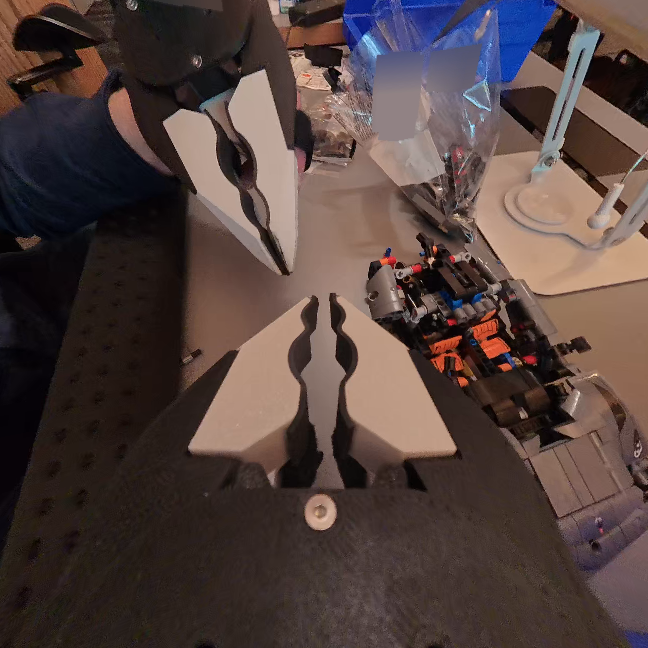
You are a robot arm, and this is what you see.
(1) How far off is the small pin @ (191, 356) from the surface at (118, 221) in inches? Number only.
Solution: 7.4
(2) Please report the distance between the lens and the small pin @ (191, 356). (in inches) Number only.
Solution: 9.3
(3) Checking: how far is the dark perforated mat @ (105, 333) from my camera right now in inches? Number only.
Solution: 9.0
